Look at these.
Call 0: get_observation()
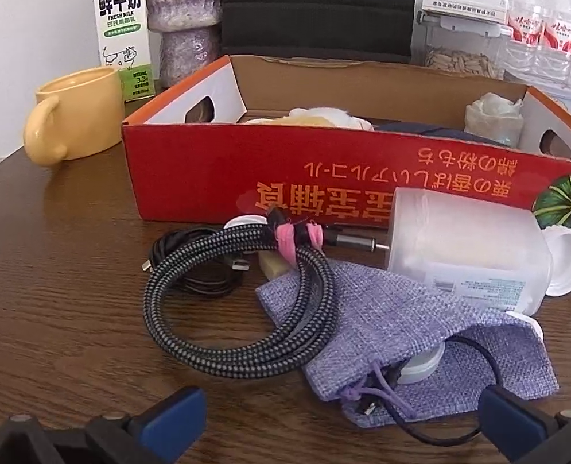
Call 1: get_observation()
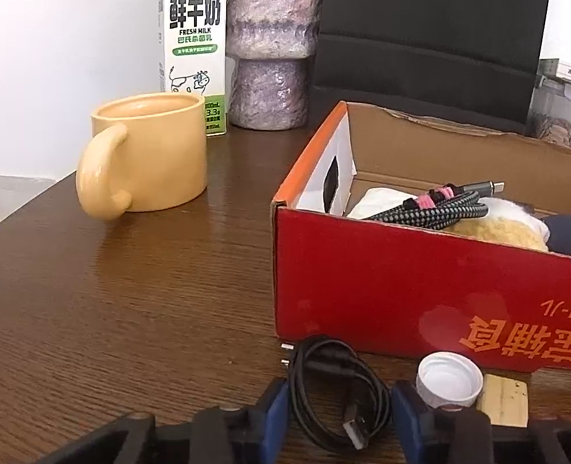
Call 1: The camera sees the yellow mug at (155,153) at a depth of 306 mm.
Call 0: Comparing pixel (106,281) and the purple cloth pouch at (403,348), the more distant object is pixel (106,281).
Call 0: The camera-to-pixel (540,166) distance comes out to 215 mm.
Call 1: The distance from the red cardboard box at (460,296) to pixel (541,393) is 71 mm.
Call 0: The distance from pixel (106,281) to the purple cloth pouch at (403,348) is 177 mm.
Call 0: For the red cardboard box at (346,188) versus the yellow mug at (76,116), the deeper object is the yellow mug.
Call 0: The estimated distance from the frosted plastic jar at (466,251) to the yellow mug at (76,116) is 373 mm.
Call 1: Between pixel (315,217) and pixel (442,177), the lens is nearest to pixel (315,217).
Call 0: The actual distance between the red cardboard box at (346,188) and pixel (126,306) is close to 142 mm.
